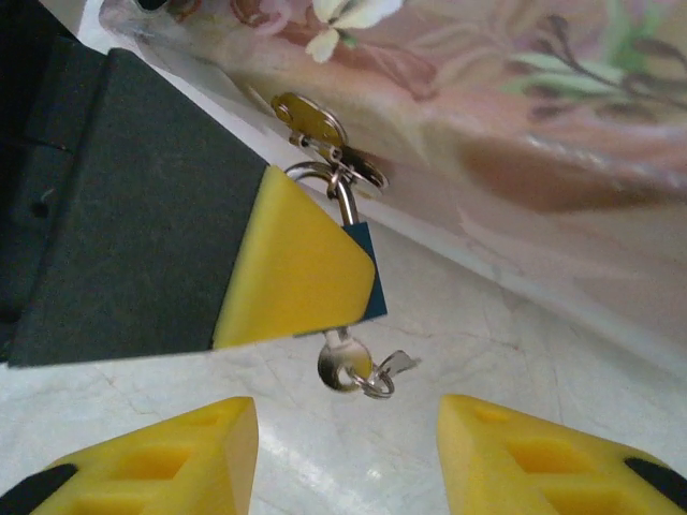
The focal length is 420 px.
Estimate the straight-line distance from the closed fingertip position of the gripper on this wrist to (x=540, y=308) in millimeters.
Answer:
118

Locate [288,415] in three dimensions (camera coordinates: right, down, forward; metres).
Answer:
(-0.025, 0.079, 0.211)

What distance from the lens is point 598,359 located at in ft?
0.537

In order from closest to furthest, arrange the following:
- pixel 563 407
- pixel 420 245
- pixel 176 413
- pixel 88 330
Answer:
pixel 88 330 → pixel 563 407 → pixel 420 245 → pixel 176 413

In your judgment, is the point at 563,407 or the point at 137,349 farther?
the point at 563,407

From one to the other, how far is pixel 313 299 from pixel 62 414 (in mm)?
274

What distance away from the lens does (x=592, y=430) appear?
160mm

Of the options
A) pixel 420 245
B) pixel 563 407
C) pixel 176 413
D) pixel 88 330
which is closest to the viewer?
pixel 88 330

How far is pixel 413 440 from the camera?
0.608 ft

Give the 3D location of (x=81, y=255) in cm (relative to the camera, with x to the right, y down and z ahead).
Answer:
(-4.2, -0.1, 6.9)

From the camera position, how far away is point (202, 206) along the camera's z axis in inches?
2.90

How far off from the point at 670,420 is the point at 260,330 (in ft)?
0.526

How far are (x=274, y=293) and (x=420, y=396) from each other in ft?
0.432

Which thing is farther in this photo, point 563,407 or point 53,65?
point 563,407

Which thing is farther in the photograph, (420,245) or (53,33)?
(420,245)

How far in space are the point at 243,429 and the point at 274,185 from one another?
0.050 meters

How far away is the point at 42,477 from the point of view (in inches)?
2.44

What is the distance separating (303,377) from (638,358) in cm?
14.3

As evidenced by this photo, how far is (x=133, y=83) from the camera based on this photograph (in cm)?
7.1

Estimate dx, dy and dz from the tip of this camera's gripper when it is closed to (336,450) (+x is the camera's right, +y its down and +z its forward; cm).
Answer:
(-0.2, 5.5, 10.5)

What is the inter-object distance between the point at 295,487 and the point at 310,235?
0.549 feet

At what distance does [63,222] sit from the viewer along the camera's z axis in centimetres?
6.9

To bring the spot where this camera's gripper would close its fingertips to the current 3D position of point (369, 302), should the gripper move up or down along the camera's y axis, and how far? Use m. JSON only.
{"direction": "up", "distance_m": 0.025}

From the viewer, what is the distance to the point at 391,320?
19.9 centimetres

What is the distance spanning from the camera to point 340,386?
11.2 cm

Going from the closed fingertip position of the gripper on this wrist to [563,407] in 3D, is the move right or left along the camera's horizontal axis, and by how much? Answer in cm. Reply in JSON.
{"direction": "right", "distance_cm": 8.7}

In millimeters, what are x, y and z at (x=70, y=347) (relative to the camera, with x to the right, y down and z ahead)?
(-44, 15, 69)
